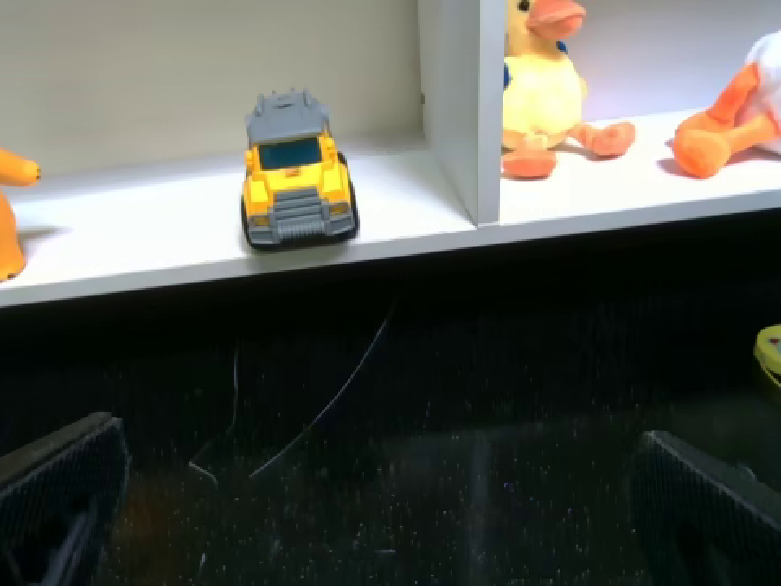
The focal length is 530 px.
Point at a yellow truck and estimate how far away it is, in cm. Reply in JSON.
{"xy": [298, 171], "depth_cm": 27.6}
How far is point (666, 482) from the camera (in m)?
0.09
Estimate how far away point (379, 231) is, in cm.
30.5
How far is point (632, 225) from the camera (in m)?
0.30
